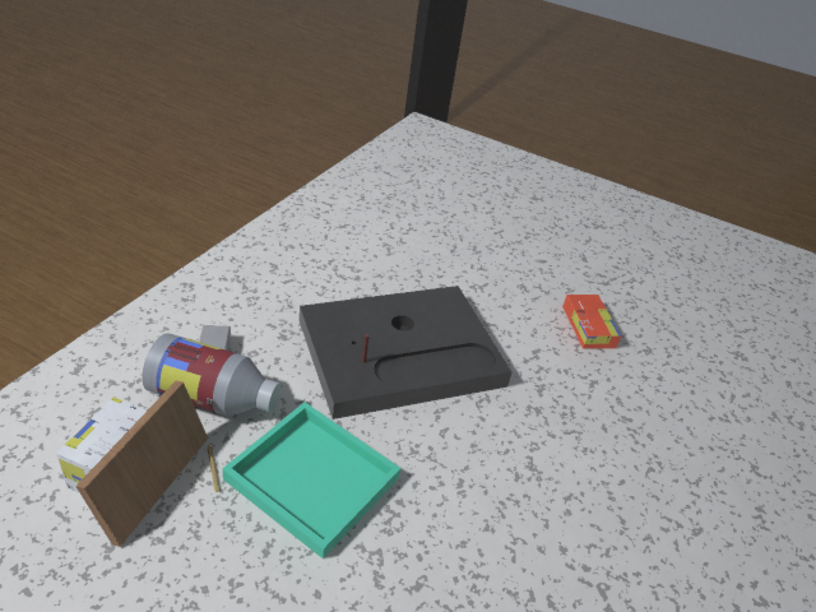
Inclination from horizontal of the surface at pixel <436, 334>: 0 degrees
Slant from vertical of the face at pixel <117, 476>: 18 degrees
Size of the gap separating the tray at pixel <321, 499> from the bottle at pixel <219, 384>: 1.4 centimetres
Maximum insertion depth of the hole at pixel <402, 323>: 1.5 centimetres
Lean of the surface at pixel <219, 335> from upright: 89 degrees
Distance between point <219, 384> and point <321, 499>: 14.6 centimetres
